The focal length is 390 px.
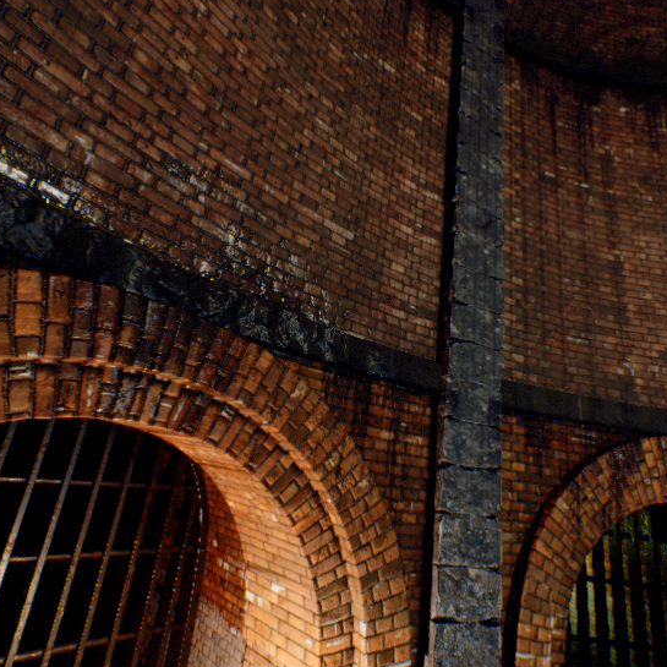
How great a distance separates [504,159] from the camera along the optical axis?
193 inches

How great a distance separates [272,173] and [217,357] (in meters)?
1.59

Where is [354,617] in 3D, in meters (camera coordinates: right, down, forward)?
(0.16, 2.09, 2.87)

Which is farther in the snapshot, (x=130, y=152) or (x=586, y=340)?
(x=586, y=340)

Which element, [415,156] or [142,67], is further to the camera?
[415,156]

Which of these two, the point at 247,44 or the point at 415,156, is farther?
the point at 415,156

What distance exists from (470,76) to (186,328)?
4.63 meters

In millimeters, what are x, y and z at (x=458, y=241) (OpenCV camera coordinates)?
(1279, -937, 3997)

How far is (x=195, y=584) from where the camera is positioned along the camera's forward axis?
16.0 feet

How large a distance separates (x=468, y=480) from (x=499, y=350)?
146cm

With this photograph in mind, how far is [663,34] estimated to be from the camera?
19.7ft

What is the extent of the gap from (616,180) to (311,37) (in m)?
4.38

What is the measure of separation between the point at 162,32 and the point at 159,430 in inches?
102

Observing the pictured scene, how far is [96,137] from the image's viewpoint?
7.23 feet

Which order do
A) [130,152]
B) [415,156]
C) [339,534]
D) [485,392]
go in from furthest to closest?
1. [415,156]
2. [485,392]
3. [339,534]
4. [130,152]

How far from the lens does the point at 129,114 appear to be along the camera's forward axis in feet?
7.73

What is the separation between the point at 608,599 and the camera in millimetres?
8046

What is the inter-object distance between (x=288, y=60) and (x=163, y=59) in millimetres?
1243

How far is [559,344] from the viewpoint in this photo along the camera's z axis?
4.39 meters

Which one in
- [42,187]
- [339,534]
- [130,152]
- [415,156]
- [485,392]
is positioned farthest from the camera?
[415,156]

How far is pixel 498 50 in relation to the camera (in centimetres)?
509

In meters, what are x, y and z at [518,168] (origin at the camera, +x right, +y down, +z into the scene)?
(2.35, -2.09, 4.96)

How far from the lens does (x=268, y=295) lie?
2926 mm
